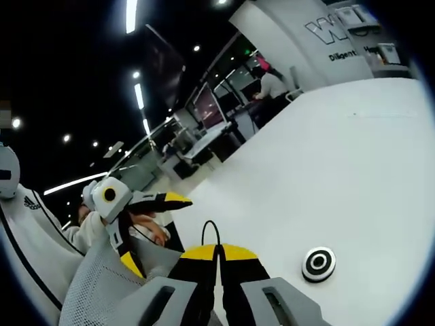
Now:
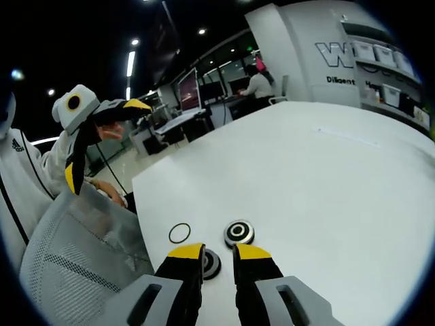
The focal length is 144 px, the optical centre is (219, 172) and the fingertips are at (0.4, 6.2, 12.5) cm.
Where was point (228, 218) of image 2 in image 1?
[300, 246]
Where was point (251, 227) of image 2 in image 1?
[333, 254]
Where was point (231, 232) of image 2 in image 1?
[311, 265]
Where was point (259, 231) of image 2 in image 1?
[339, 257]
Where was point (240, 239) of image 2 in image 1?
[322, 273]
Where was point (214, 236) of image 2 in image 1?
[290, 269]
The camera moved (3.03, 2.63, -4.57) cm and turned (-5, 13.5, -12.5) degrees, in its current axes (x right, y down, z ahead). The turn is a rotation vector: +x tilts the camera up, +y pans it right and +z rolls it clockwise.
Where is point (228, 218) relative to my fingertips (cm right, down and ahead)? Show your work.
In image 1: (300, 246)
Lens distortion: too large to triangulate
Depth by eye ≈ 22.9 cm
Right of the camera ≈ 1.4 cm
Down from the camera ≈ 7.5 cm
From the fingertips = (right, down, depth) - fingertips = (1.4, 7.5, 22.9) - (0.4, 6.2, 12.5) = (1.0, 1.3, 10.4) cm
Between the fingers? no
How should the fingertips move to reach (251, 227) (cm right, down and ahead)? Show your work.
In image 1: (333, 254)
Lens distortion: too large to triangulate
Depth by eye ≈ 17.8 cm
Right of the camera ≈ 4.3 cm
Down from the camera ≈ 7.2 cm
From the fingertips = (right, down, depth) - fingertips = (4.3, 7.2, 17.8) - (0.4, 6.2, 12.5) = (3.9, 1.0, 5.3) cm
Between the fingers? no
